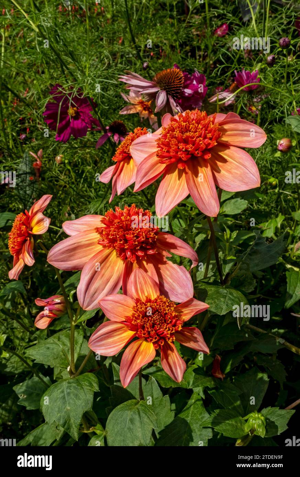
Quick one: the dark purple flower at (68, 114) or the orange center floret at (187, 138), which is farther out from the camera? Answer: the dark purple flower
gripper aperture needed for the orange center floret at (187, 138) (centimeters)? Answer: 4.4 centimeters
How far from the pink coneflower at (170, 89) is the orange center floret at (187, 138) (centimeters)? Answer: 15.7 centimeters
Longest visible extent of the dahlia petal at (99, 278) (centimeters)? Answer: 4.2 centimeters
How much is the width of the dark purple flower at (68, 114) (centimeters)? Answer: 5.6 centimeters
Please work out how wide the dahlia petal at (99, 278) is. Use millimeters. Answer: 26 millimeters
